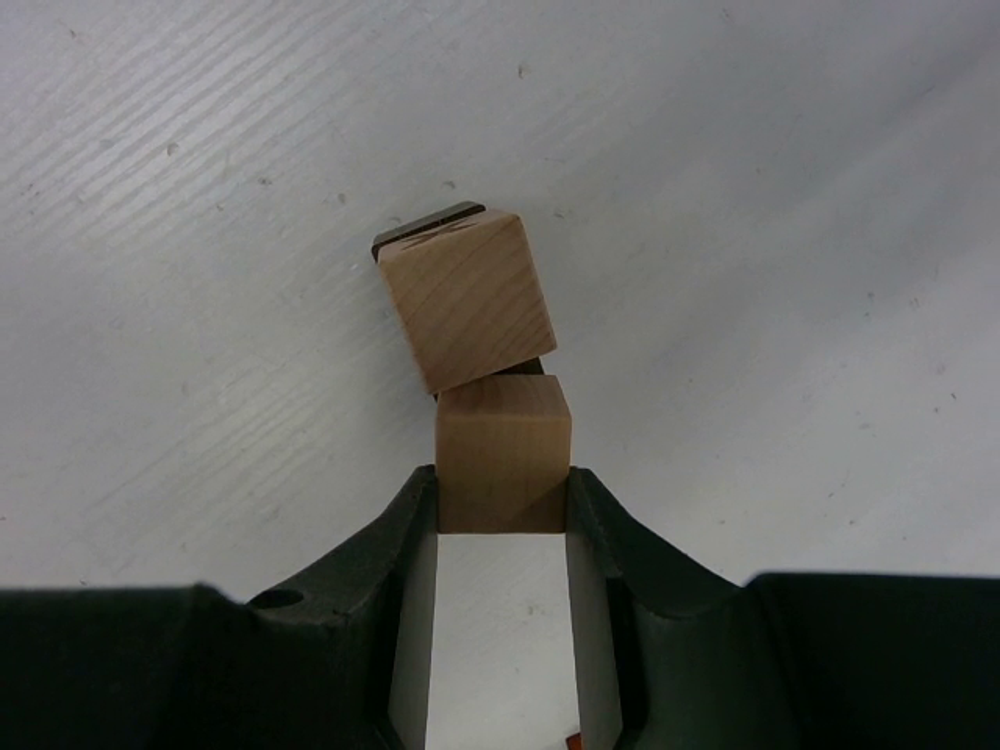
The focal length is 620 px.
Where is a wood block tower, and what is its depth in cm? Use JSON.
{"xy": [466, 305], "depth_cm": 12.4}
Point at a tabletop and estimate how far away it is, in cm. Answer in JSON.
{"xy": [189, 235], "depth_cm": 16.2}
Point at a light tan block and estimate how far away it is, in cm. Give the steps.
Pixel: (500, 446)
Edges: (436, 454), (569, 454)
Size in pixels = 569 - 436 = 133 px
Real size ≈ 2.9 cm
Depth = focal length × real size / size in pixels = 620 × 2.9 / 133 = 13.5 cm
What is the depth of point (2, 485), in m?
0.172
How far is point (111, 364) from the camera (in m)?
0.168
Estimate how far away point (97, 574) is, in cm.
18.5
